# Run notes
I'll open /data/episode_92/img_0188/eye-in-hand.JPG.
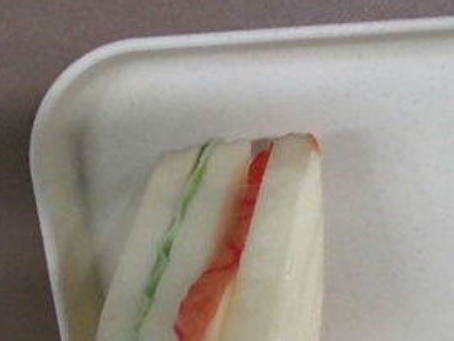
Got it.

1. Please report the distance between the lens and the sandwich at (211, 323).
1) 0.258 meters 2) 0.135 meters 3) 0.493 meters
2) 0.135 meters
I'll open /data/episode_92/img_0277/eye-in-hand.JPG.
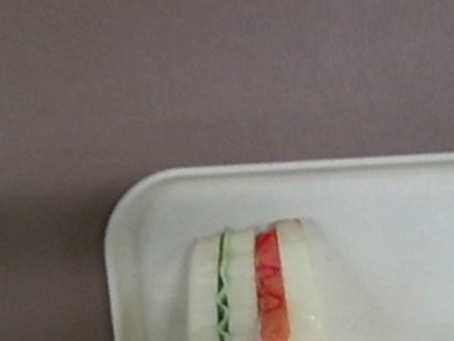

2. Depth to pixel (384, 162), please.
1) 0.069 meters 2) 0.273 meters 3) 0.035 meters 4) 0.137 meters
2) 0.273 meters
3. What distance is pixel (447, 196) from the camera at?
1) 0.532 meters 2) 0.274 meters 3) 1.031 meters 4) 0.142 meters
2) 0.274 meters
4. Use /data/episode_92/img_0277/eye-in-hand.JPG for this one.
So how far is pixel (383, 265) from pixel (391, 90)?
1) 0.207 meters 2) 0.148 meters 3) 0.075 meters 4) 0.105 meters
3) 0.075 meters
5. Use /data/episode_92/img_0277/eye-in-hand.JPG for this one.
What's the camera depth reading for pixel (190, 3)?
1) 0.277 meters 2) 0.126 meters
1) 0.277 meters
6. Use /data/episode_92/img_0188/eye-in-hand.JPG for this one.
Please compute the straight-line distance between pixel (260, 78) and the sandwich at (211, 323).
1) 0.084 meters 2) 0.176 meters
1) 0.084 meters
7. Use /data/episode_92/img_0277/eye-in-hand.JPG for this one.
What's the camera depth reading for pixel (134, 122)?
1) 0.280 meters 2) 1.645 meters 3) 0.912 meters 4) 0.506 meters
1) 0.280 meters
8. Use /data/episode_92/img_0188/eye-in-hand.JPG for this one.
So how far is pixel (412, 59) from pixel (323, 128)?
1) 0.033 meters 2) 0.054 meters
1) 0.033 meters
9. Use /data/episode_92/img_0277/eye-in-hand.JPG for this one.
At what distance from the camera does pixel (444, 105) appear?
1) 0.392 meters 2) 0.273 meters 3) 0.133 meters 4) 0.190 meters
2) 0.273 meters
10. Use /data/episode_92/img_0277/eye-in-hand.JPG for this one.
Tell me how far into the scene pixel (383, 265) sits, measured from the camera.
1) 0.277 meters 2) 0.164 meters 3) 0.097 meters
1) 0.277 meters
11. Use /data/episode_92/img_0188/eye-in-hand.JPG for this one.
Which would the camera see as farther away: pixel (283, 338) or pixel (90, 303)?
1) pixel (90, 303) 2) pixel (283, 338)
1) pixel (90, 303)
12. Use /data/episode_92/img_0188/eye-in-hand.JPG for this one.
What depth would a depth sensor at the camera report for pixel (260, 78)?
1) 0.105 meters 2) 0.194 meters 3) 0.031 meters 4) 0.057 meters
2) 0.194 meters
